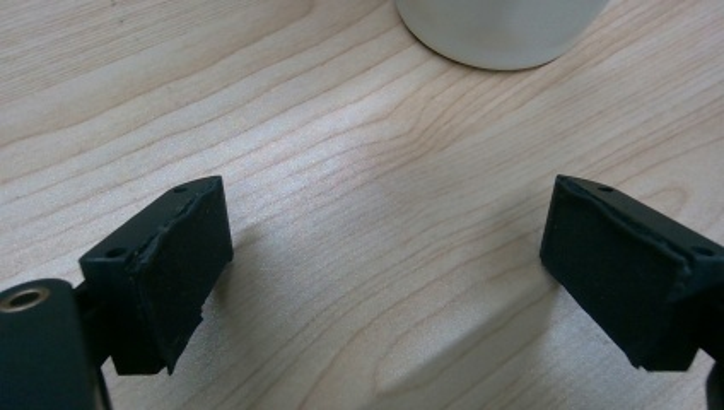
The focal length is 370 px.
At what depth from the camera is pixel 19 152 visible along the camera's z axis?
10.8cm

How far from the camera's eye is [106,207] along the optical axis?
0.10 meters

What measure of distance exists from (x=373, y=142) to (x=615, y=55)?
0.303 ft

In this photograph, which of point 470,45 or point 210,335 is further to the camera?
point 470,45

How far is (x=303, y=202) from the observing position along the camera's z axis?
103 mm

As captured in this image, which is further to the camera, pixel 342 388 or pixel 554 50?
pixel 554 50

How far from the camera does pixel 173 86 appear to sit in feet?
0.39

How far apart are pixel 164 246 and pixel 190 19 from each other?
105 millimetres

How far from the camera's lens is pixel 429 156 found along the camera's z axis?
0.359ft

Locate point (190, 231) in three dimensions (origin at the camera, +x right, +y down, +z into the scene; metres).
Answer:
(-0.032, 0.005, 0.070)

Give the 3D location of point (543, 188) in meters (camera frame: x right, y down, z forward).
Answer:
(0.052, -0.004, 0.105)

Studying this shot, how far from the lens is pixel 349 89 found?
0.392 ft

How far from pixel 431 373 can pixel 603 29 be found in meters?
0.13

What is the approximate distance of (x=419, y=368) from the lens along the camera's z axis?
0.09 meters

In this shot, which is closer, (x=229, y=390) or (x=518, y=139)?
(x=229, y=390)

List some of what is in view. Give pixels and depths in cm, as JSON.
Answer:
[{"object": "lidded cup", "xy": [499, 33], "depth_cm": 10.8}]

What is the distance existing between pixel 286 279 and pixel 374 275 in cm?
2.3

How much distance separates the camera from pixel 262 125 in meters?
0.11
